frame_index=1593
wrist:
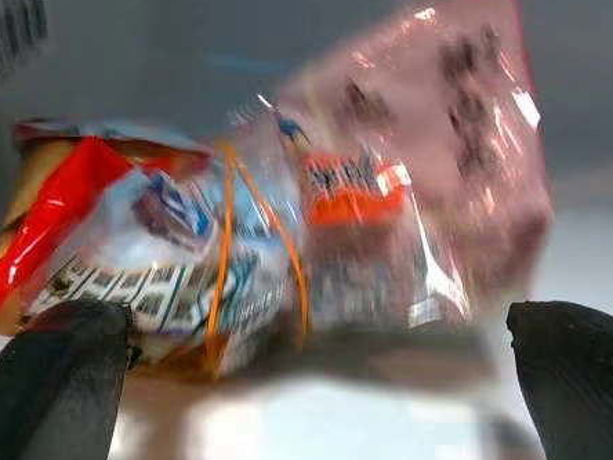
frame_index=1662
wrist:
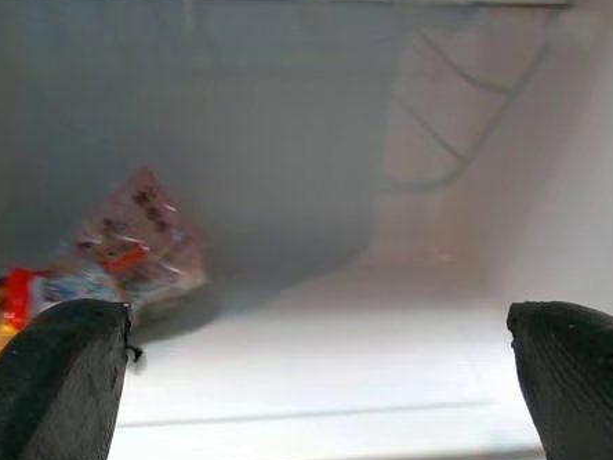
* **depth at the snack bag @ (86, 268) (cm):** 28.9
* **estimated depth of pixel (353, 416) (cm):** 26.7
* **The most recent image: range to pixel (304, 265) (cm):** 40.3
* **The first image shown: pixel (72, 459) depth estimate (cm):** 7.0
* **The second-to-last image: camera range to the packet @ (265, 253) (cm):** 11.8
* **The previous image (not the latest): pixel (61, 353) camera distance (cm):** 7.0
